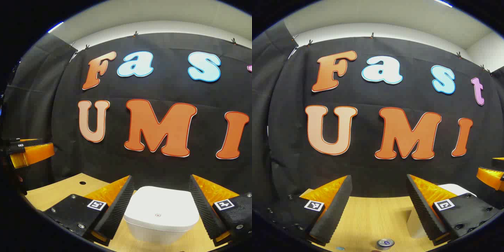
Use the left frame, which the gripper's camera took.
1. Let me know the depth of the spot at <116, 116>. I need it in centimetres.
The spot at <116, 116> appears at a camera distance of 59.5 cm.
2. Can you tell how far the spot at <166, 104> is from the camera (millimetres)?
The spot at <166, 104> sits 470 mm from the camera.
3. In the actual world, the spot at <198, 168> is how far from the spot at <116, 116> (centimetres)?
The real-world distance between the spot at <198, 168> and the spot at <116, 116> is approximately 49.8 cm.
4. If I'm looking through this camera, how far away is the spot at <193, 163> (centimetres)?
Seen from the camera, the spot at <193, 163> lies at a depth of 43.5 cm.
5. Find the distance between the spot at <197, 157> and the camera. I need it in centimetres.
The spot at <197, 157> has a depth from the camera of 42.4 cm.
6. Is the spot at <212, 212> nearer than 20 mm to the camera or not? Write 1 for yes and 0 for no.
0
